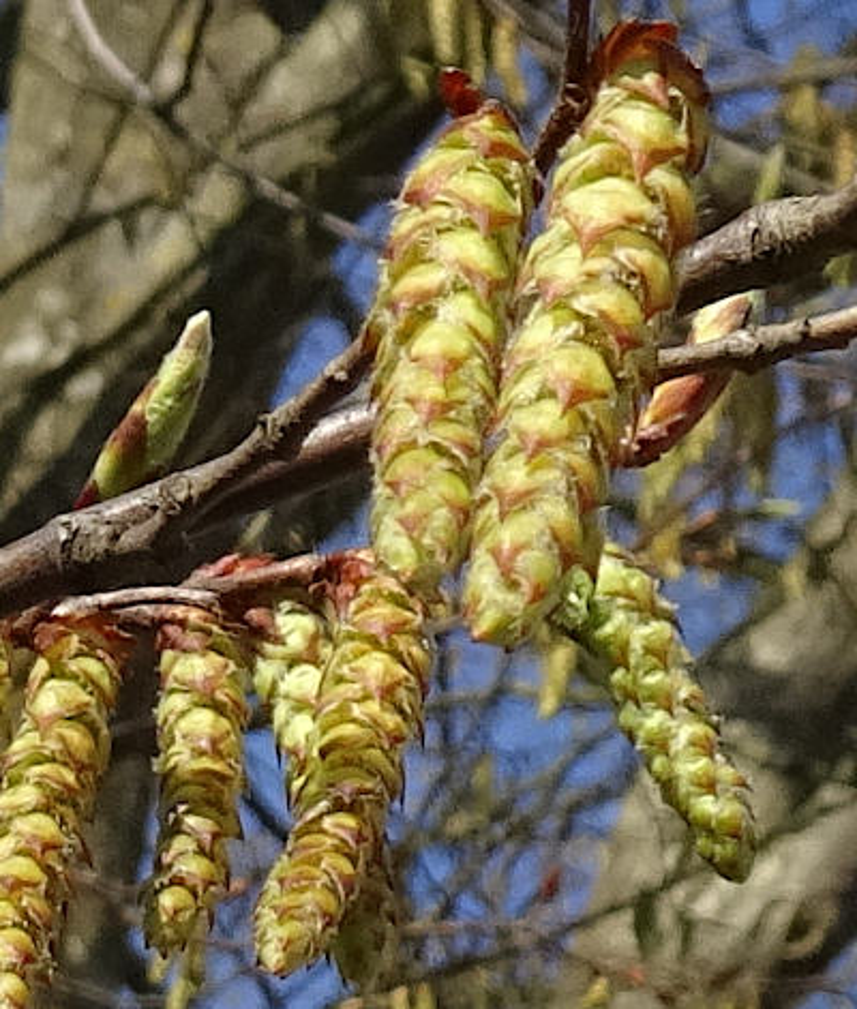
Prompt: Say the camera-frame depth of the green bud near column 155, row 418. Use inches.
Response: ~6.9in

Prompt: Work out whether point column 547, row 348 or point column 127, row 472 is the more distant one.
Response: Point column 127, row 472

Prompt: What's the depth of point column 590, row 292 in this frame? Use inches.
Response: ~5.0in

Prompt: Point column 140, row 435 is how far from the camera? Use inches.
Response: ~6.9in

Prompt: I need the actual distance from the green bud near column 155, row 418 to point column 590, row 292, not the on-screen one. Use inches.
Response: ~2.1in

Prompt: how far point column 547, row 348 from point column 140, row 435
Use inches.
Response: ~2.2in

